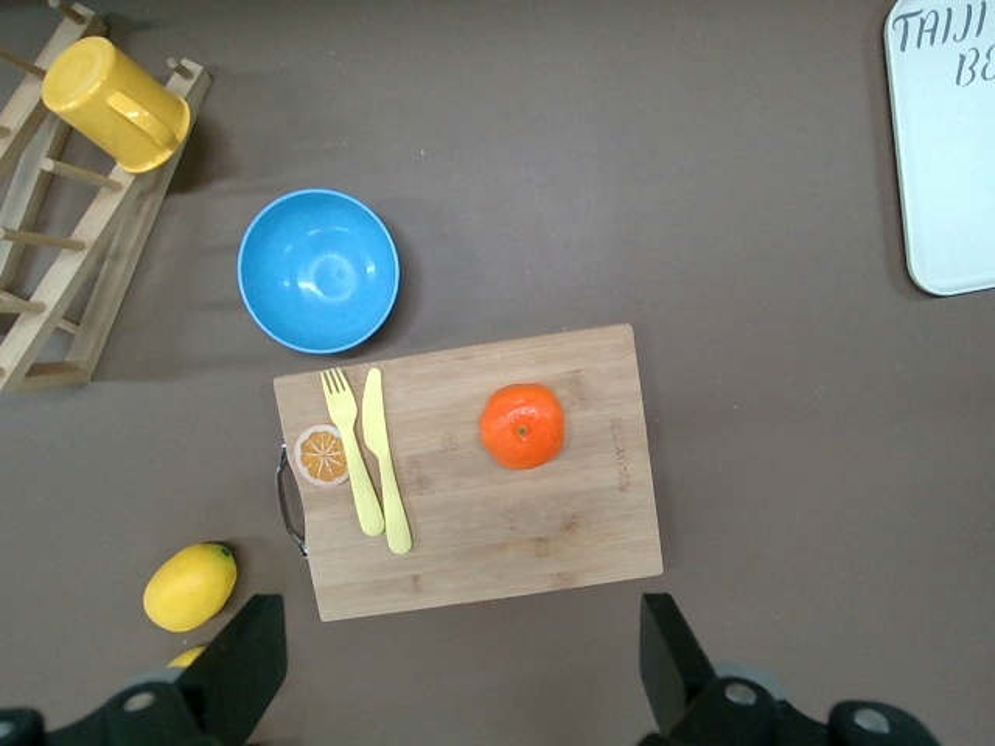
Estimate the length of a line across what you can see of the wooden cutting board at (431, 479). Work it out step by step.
Physical size ≈ 32.3 cm
Endpoints: (302, 499), (648, 448)
Size in the image = sqrt((648 - 302)^2 + (499 - 448)^2) = 350 px
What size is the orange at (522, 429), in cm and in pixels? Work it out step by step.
Physical size ≈ 7.0 cm
Endpoints: (522, 384), (522, 468)
Size in the image = 468 - 384 = 84 px
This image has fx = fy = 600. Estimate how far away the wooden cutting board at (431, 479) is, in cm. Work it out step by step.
Distance = focal length * physical size / size in the image = 600 * 32.3 / 350 = 55.4 cm
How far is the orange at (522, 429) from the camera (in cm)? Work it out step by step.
Distance = focal length * physical size / size in the image = 600 * 7.0 / 84 = 50.0 cm
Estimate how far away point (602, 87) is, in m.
0.532
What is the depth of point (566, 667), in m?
0.585
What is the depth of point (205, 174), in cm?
54.0
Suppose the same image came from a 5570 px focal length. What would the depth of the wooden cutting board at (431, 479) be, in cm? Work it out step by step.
Distance = focal length * physical size / size in the image = 5570 * 32.3 / 350 = 514.0 cm
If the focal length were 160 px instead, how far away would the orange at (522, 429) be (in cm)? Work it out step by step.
Distance = focal length * physical size / size in the image = 160 * 7.0 / 84 = 13.3 cm
